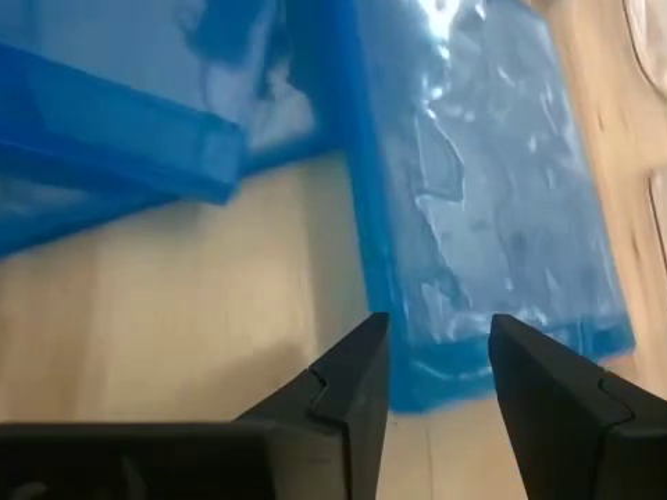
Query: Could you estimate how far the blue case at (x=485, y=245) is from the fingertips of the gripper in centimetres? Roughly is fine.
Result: 5 cm
